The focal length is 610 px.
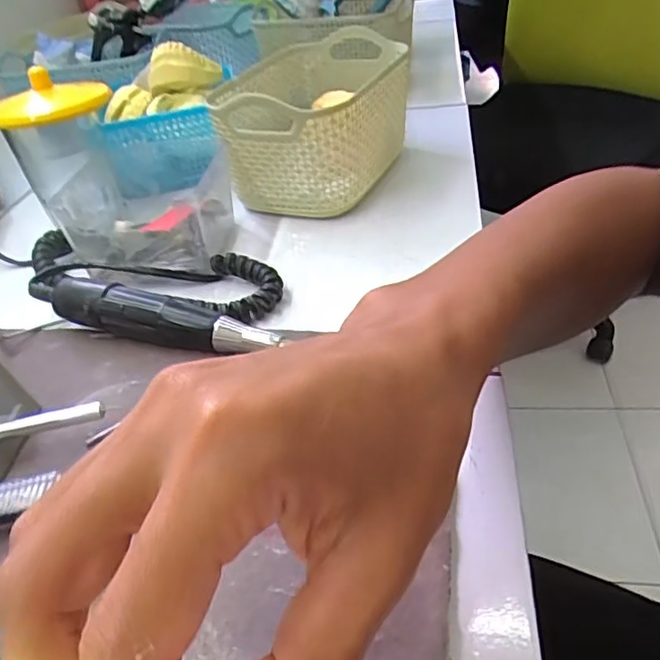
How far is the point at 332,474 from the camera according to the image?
0.135m

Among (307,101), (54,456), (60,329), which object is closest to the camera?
(54,456)

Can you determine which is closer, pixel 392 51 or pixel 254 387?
pixel 254 387

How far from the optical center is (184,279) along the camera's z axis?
15.46 inches

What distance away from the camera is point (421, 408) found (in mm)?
160

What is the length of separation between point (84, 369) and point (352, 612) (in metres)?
0.246

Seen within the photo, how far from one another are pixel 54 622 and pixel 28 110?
0.399m

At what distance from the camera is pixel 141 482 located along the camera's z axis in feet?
0.439

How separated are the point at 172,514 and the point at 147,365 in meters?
0.223

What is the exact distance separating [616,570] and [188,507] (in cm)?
106.8

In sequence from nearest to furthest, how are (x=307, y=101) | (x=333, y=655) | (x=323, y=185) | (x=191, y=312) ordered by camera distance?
(x=333, y=655)
(x=191, y=312)
(x=323, y=185)
(x=307, y=101)

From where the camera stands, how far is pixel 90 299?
33.7 centimetres

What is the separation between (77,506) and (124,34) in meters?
0.617

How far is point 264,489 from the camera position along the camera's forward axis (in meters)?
0.124

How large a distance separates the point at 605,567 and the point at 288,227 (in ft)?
2.861

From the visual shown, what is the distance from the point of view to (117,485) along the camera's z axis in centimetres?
13.3

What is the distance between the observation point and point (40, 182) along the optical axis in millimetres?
445

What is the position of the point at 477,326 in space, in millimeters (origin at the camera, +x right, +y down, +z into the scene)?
(47, -1, 193)

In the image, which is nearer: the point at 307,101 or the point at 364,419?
the point at 364,419

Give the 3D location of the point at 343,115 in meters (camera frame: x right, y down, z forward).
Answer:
(0.008, -0.137, 0.390)

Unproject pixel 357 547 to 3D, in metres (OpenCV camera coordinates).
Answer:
(0.006, 0.050, 0.141)

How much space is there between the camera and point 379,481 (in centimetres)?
14.3

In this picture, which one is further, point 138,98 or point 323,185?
point 138,98
